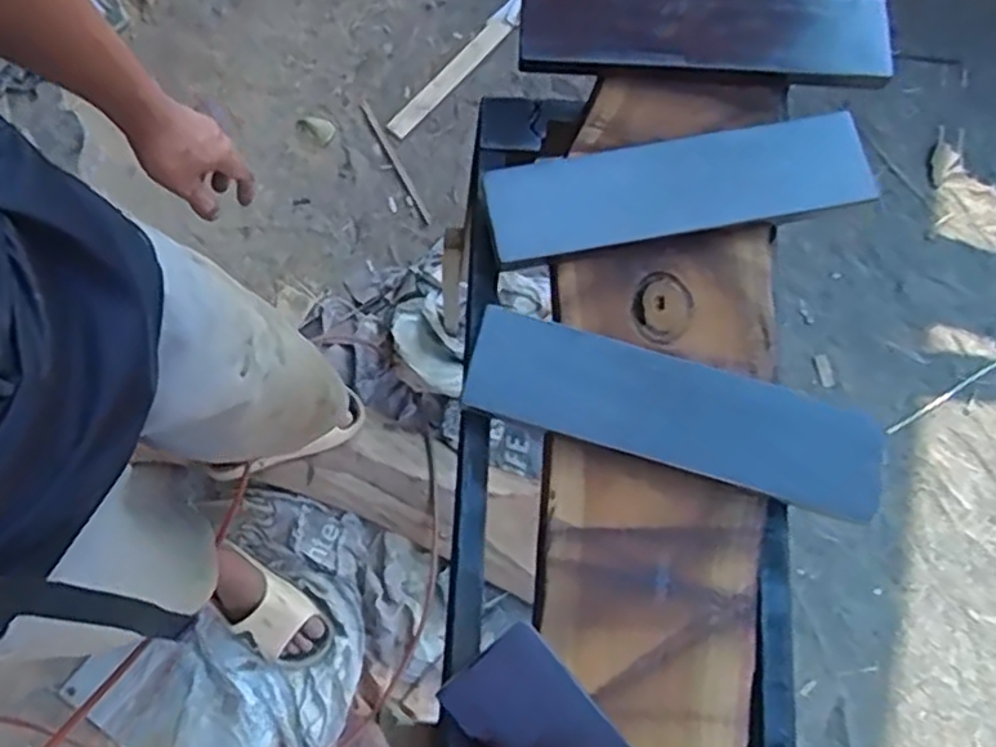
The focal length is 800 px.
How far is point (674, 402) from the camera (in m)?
0.565
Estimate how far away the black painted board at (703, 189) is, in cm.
62.3
